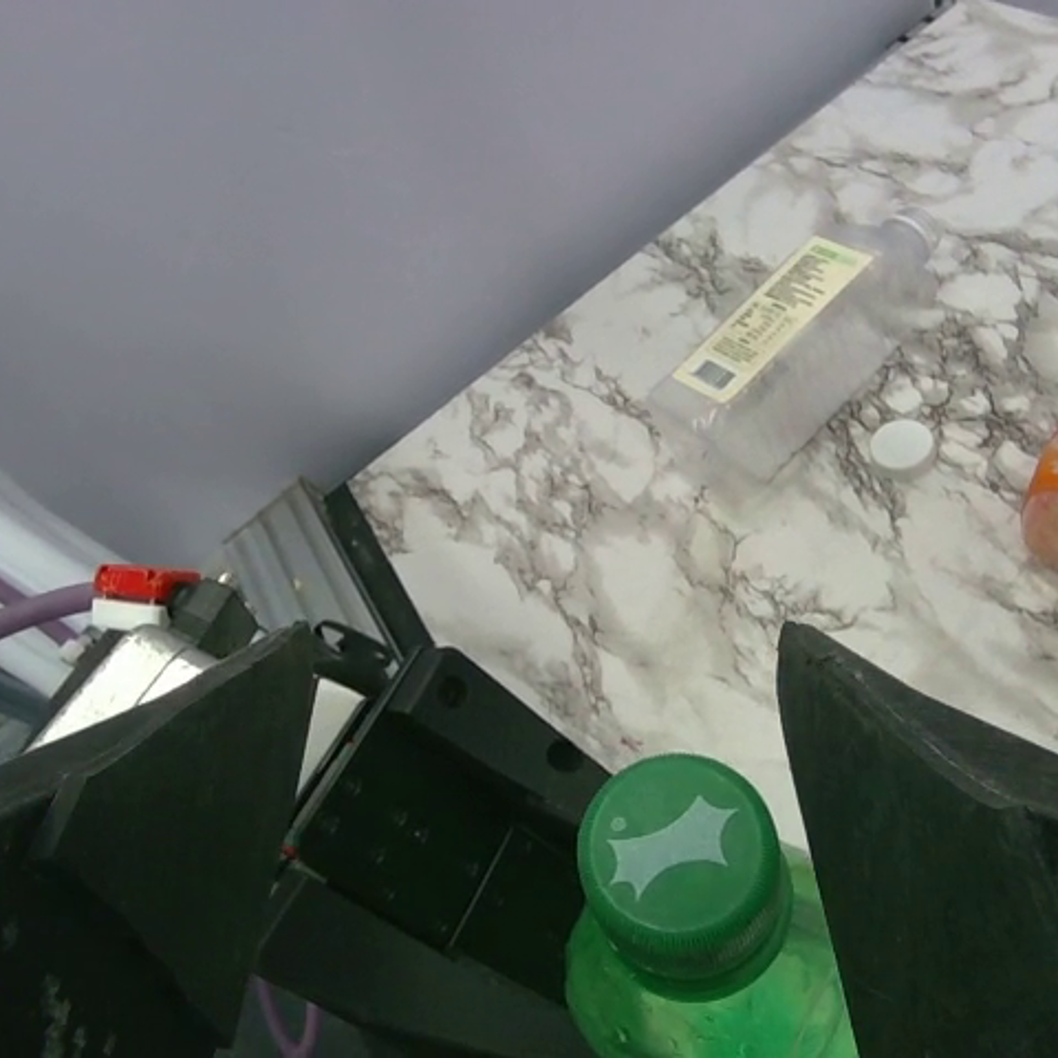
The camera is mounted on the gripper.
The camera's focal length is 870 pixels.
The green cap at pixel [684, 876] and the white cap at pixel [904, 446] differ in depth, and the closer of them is the green cap.
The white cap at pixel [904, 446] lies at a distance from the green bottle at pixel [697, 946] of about 0.489 m.
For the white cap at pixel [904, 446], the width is 0.040 m.
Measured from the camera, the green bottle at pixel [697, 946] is 0.114 m away.
